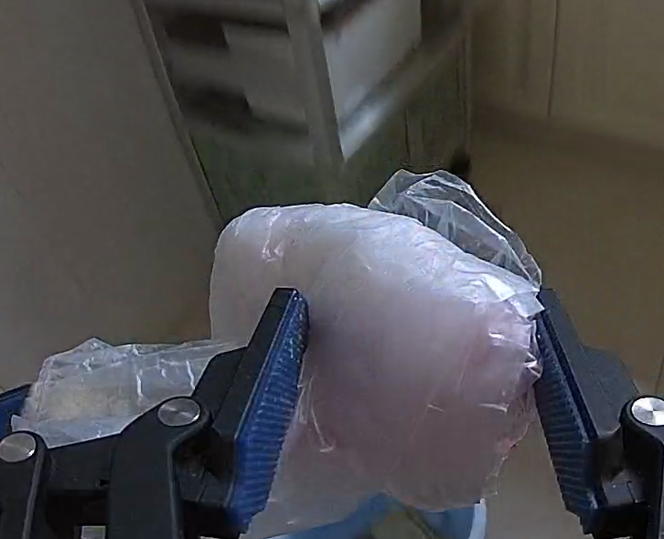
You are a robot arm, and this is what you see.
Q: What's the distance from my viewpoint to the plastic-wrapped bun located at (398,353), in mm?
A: 119
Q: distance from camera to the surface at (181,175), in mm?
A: 918
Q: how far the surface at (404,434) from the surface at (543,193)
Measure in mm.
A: 1048
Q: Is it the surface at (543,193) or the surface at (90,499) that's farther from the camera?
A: surface at (543,193)
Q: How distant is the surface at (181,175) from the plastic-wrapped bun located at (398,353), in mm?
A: 860
